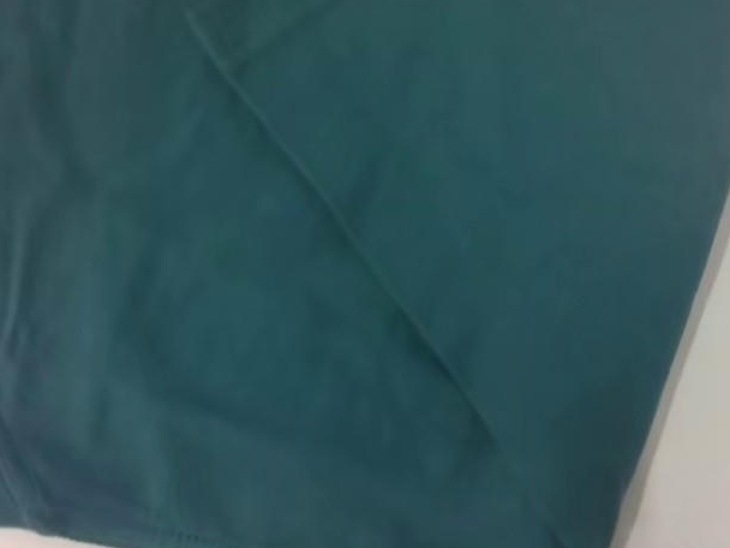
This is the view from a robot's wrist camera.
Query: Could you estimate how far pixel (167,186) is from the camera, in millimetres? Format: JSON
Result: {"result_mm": 223}
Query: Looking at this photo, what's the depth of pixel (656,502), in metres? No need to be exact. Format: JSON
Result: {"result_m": 0.20}
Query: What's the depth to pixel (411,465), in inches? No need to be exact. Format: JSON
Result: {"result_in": 8}
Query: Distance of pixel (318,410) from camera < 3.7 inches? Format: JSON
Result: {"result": false}
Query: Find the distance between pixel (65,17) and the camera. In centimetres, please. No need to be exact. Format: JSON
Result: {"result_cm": 23}
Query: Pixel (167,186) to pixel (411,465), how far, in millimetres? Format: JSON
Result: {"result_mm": 110}
